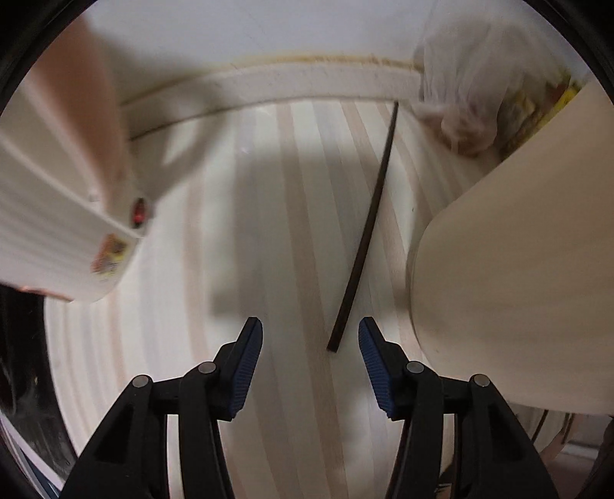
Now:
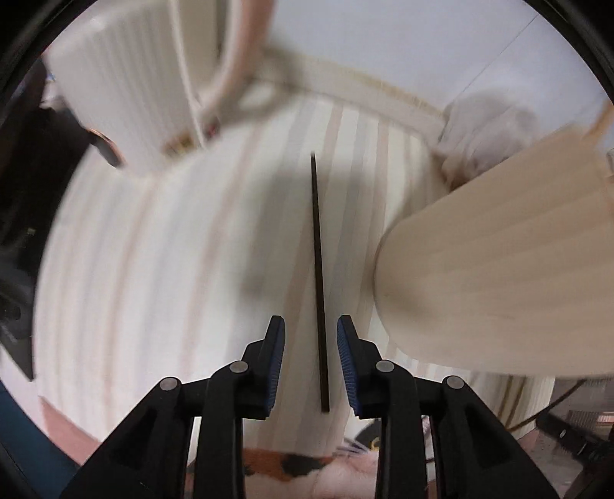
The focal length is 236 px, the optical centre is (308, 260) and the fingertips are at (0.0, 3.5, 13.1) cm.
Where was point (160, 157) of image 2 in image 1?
[102, 276]
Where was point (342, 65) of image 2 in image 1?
[264, 58]
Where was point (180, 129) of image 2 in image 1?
[101, 241]
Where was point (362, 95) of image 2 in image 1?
[307, 81]
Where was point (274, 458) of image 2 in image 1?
out of view
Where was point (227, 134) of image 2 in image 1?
[162, 205]
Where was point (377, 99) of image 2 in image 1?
[327, 78]
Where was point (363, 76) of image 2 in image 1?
[298, 58]
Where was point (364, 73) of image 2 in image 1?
[297, 55]
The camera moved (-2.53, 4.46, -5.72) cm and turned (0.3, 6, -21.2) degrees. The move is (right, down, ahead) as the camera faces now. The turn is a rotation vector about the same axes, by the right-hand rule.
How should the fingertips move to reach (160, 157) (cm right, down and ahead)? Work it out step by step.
Same point in image 1: (102, 276)
Lens distortion: too large to triangulate
Depth by eye ≈ 16.1 cm
Right of the camera ≈ -12.9 cm
Down from the camera ≈ -8.9 cm
Offset = (right, down, depth) - fingertips = (-12.9, -8.9, 16.1) - (0.0, 3.5, 13.1) = (-12.9, -12.4, 3.0) cm
Would closing now pinch that exact spot? no
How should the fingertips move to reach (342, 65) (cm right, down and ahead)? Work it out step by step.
Same point in image 1: (264, 58)
Lens distortion: too large to triangulate
Depth by eye ≈ 19.9 cm
Right of the camera ≈ 3.9 cm
Down from the camera ≈ -22.3 cm
Offset = (right, down, depth) - fingertips = (3.9, -22.3, 19.9) - (0.0, 3.5, 13.1) = (3.9, -25.8, 6.8) cm
Would closing now pinch that exact spot? no
